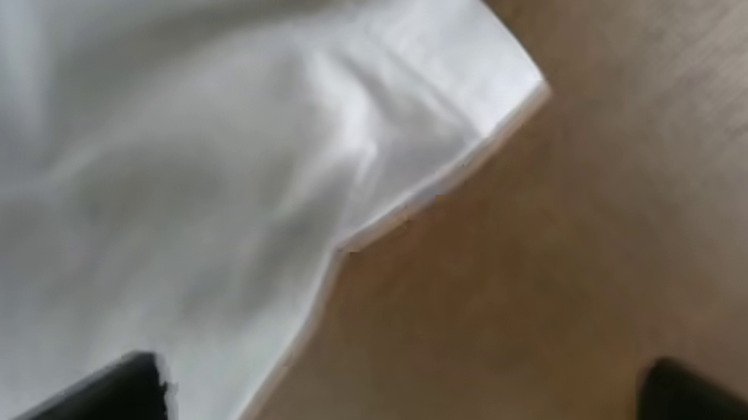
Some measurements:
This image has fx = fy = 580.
Tell me whether the white cloth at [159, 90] sits left of the fingers. Answer: Yes
Looking at this photo, what's the depth of the white cloth (centimetres)? Answer: The camera is 13.7 cm from the white cloth.
As seen by the hand camera, should the hand move up or down to line up on the white cloth? Answer: Shift up, then it points at the white cloth.
